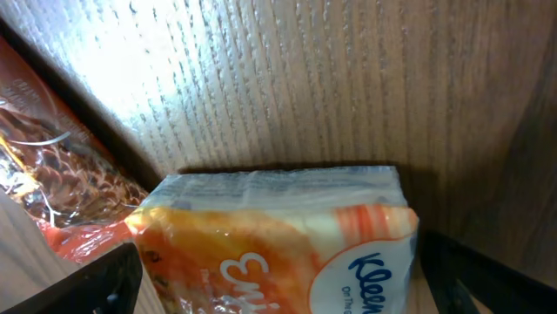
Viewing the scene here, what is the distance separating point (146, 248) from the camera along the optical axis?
7.5cm

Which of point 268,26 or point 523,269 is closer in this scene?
point 268,26

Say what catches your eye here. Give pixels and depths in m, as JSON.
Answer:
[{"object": "tissue packet", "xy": [287, 235], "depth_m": 0.067}]

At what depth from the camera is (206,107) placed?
0.278 ft

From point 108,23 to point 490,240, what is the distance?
133 millimetres

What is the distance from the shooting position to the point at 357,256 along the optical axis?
67 mm

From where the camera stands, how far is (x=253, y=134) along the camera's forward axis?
0.086m

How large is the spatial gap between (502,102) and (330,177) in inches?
1.86

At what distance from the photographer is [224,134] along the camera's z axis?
0.291 feet

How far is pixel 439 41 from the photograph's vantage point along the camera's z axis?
67 millimetres

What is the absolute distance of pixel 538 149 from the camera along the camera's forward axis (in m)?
0.075

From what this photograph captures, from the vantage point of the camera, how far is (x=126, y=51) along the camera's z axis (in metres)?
0.080

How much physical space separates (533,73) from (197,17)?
83 millimetres

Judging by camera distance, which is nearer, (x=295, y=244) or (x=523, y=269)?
(x=295, y=244)

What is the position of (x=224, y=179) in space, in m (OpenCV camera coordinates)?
(-0.016, 0.007, 0.086)

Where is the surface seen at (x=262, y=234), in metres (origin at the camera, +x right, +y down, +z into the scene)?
(-0.003, 0.019, 0.068)

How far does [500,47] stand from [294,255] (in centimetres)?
6.9
